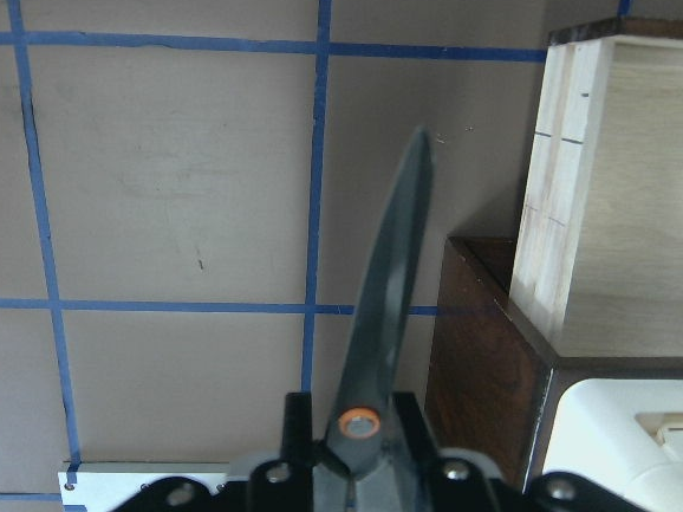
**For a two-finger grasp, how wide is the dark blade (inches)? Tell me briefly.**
A gripper closing on the dark blade needs an opening of about 0.5 inches.

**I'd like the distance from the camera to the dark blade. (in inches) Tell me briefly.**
From the lens, the dark blade is about 5.1 inches away.

